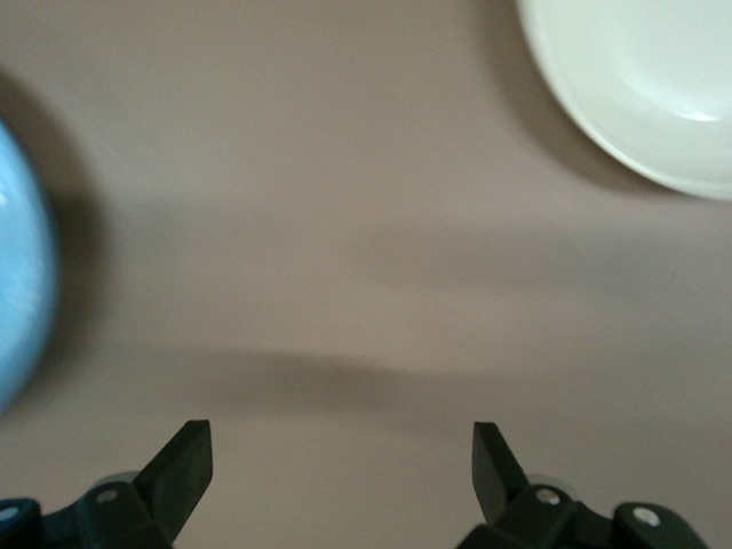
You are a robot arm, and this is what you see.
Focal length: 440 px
- sideways move needed to align with the blue plate at (29, 269)?
(A) right 14.4 cm
(B) left 14.4 cm
- (B) left 14.4 cm
- Aligning with the pale plate at (638, 69). Lateral correction? Vertical correction?
(A) right 13.5 cm, up 15.6 cm
(B) left 13.5 cm, up 15.6 cm
(C) left 13.5 cm, down 15.6 cm
(D) right 13.5 cm, down 15.6 cm
- (A) right 13.5 cm, up 15.6 cm
- how far forward along the gripper's pointing direction is the pale plate at (638, 69) relative to the finger tips
(A) 9.2 cm
(B) 5.3 cm
- (B) 5.3 cm
- In the image seen by the wrist camera, must the arm shift upward or downward to aim at the blue plate at (29, 269)?
(A) down
(B) up
- (B) up
